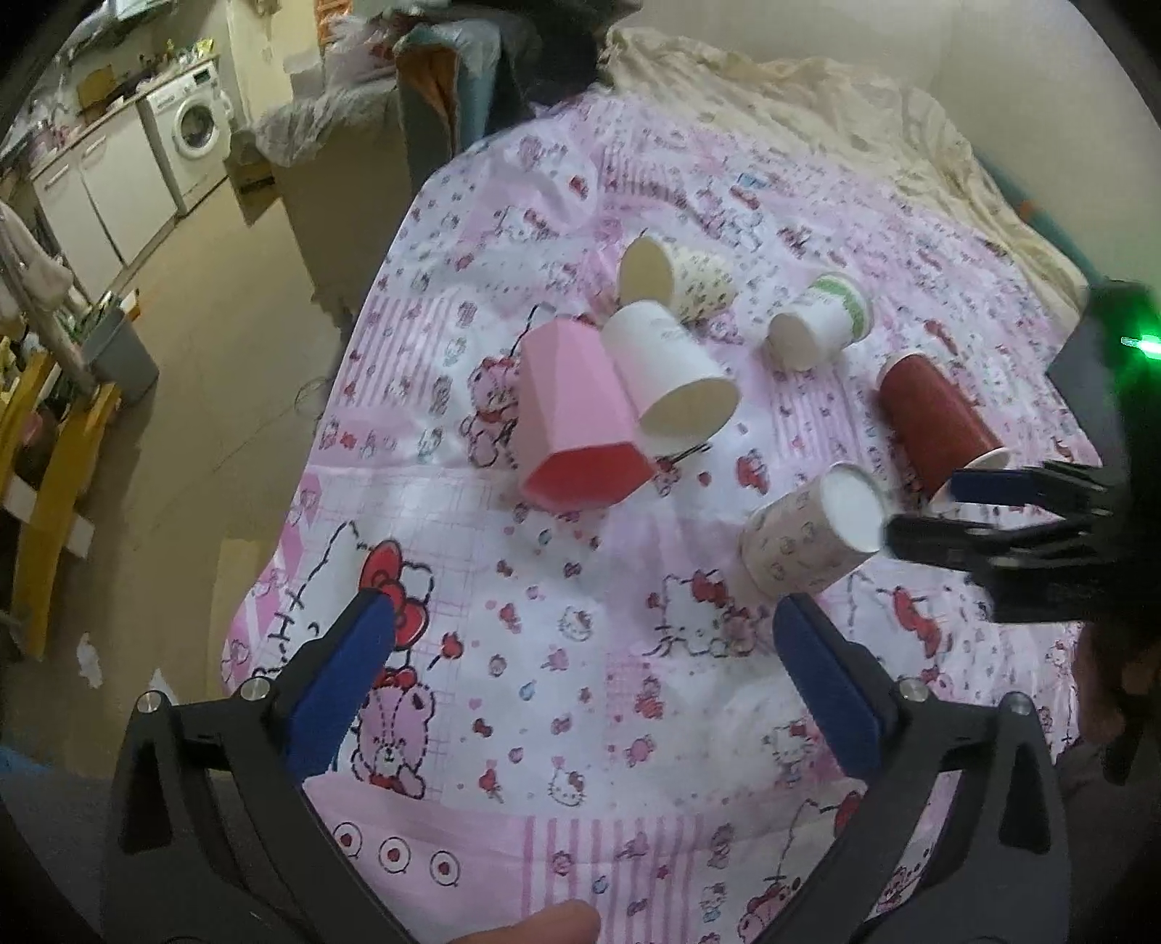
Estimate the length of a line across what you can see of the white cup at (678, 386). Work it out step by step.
True span ≈ 10.0 cm
Endpoints: (643, 299), (701, 442)
Span in pixels = √((701 - 643)² + (442 - 299)²) = 154 px
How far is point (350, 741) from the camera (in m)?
0.16
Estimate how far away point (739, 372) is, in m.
0.33
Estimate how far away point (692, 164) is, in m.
0.51
